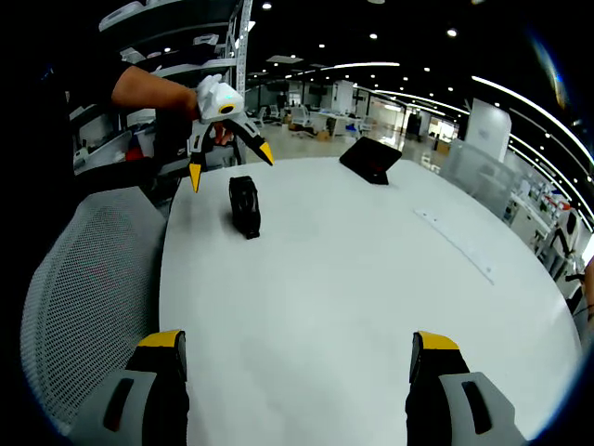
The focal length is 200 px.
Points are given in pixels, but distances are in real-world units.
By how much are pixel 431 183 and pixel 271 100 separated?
19.363ft

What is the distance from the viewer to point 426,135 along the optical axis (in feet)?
14.889

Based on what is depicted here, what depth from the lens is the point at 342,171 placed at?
1.979ft

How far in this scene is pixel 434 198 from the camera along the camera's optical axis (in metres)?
0.523

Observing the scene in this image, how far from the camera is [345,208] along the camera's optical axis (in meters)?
0.421

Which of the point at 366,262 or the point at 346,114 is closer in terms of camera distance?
the point at 366,262

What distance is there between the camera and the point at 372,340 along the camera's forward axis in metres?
0.198

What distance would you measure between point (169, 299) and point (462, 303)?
45.3 cm

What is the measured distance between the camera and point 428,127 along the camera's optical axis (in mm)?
4439

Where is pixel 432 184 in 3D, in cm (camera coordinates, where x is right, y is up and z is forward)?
(52.1, 20.4, 62.7)

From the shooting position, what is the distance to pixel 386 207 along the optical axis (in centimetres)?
44.0

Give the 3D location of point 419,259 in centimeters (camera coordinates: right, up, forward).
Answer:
(21.6, -4.2, 30.7)

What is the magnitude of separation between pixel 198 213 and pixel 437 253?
1.668 feet

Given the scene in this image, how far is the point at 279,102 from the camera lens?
4776 mm

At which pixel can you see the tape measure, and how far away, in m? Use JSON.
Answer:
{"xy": [244, 206], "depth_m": 0.322}

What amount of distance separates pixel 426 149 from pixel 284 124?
12.796 ft

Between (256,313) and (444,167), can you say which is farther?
(444,167)

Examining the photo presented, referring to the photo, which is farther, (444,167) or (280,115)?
(280,115)
